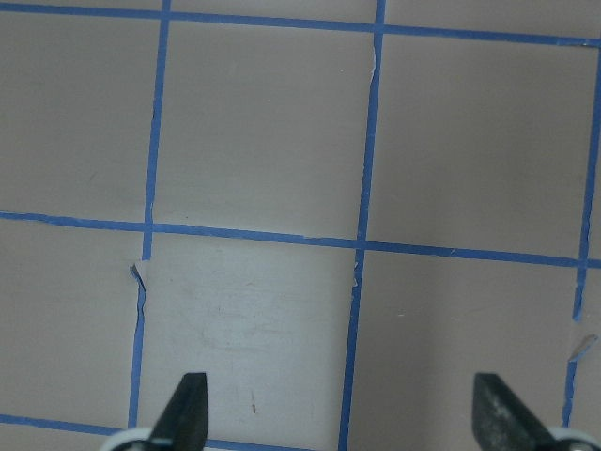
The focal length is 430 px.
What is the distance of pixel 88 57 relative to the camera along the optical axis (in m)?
0.49

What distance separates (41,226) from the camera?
49.7cm

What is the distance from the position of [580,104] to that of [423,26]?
0.19 meters

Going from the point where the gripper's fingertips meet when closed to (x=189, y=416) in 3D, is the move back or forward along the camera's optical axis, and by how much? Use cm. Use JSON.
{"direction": "back", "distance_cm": 3.7}

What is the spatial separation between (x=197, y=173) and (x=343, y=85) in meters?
0.19

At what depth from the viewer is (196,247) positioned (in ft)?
1.60

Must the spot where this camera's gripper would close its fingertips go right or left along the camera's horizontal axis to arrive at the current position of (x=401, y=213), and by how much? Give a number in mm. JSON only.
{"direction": "right", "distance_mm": 95}

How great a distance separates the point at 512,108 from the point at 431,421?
1.164 ft

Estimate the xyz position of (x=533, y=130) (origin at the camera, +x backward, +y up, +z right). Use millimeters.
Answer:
(-472, 103, 250)

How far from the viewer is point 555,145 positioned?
1.547ft

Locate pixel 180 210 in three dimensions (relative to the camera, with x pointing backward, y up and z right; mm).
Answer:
(-490, 16, -140)

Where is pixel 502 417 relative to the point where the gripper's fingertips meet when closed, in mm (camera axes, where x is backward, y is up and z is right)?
(38, 4, 44)

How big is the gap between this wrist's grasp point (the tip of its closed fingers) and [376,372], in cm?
34.5

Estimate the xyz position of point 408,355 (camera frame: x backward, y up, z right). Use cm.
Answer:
(-48.0, -14.5, 11.4)

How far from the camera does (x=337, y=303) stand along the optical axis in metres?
0.48

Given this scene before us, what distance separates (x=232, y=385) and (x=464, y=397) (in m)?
0.26

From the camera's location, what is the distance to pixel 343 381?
483 mm

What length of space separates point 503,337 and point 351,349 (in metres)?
0.17

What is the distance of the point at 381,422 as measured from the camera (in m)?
0.48

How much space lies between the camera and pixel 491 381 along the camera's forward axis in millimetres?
136

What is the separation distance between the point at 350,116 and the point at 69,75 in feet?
1.06

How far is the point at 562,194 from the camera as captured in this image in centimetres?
47.2
